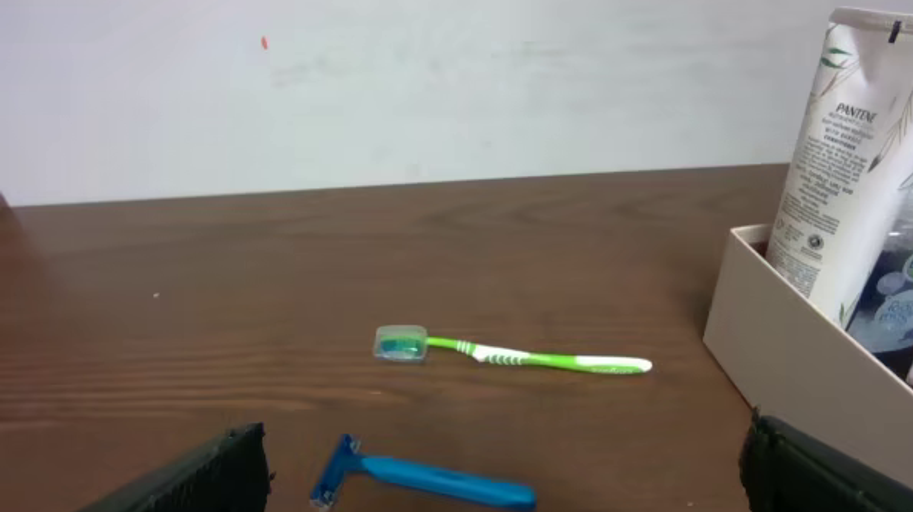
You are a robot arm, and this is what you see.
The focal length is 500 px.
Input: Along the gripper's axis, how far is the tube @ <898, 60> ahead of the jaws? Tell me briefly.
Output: 6.2 inches along the approach axis.
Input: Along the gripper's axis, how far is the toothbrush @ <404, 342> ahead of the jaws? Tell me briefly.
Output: 8.6 inches along the approach axis.
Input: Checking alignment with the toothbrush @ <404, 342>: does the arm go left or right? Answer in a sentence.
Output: I'd say left.
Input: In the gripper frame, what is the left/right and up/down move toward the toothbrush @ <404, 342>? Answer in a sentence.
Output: It's 2.5 inches to the left and 5.0 inches down in the gripper's frame.
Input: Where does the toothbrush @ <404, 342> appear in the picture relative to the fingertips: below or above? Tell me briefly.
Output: The toothbrush @ <404, 342> appears above the fingertips in the picture.
